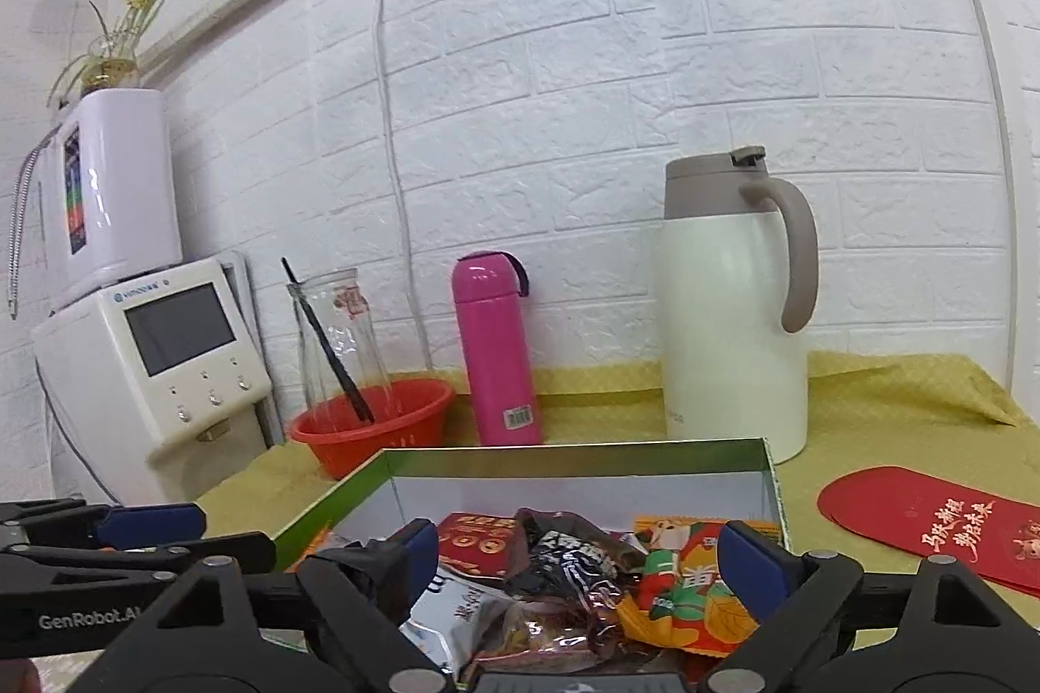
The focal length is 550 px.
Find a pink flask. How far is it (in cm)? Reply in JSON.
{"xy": [491, 281], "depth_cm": 50.0}
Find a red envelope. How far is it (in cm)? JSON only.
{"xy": [1006, 538], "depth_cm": 26.5}
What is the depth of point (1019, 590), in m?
0.221
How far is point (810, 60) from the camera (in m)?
0.423
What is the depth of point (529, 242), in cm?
56.2
